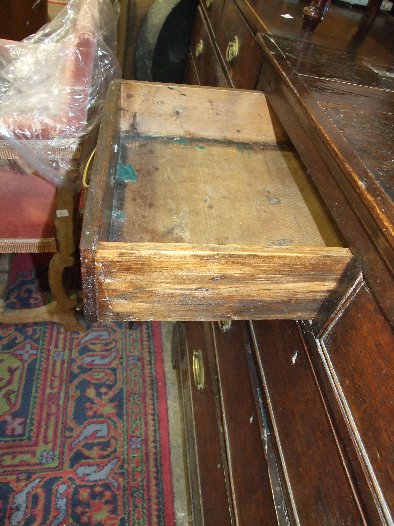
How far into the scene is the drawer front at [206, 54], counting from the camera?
Estimated at 47 in.
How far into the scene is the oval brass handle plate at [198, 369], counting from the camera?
Its depth is about 36 in.
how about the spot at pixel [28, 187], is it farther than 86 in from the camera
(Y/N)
N
